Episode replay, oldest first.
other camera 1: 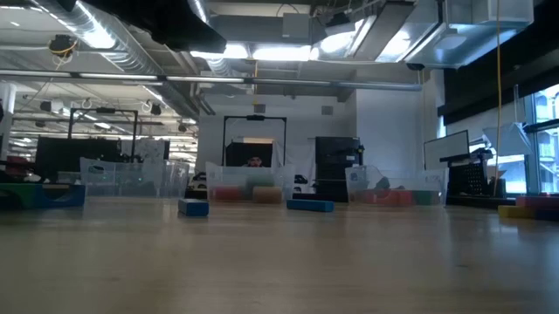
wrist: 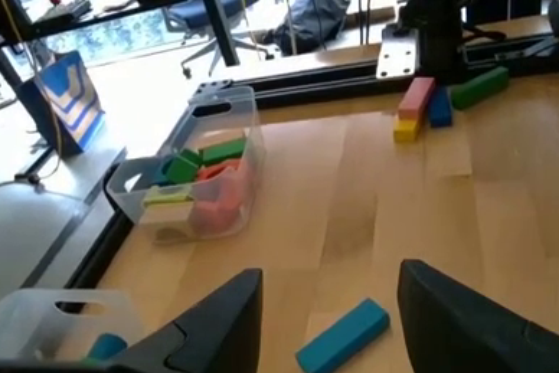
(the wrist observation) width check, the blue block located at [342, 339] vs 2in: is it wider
No.
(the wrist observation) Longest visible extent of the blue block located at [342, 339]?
3.1in.
